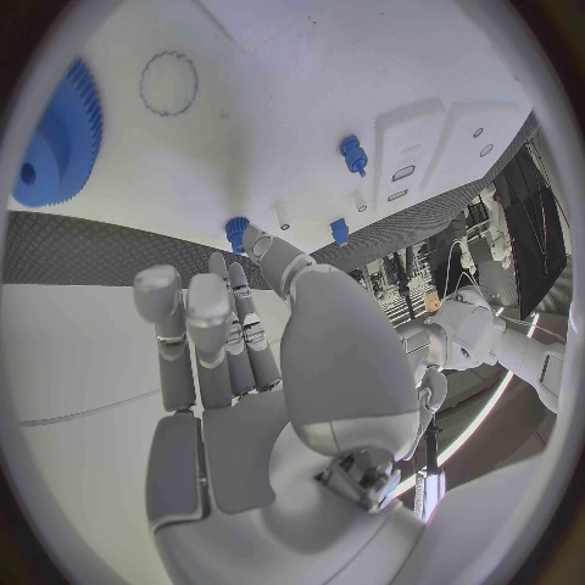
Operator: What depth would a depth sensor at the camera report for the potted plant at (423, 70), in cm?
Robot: I can't see the potted plant here.
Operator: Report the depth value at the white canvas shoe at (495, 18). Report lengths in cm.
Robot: I can't spot any white canvas shoe.
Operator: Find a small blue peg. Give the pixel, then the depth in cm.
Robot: (238, 230), 12.8 cm
